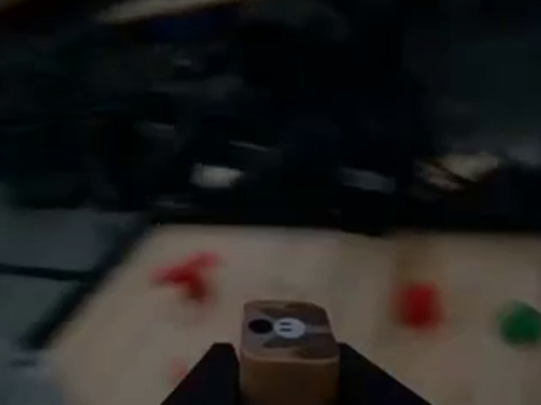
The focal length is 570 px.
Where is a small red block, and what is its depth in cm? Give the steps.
Pixel: (421, 308)
Opposite edges: (420, 284), (420, 327)
Size in pixels = 327 − 284 = 43 px
Real size ≈ 4.2 cm
Distance from the camera = focal length × real size ÷ size in pixels = 570 × 4.2 ÷ 43 = 55.7 cm
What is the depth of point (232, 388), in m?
0.085
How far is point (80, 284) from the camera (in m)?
0.752
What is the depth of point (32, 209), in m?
3.234
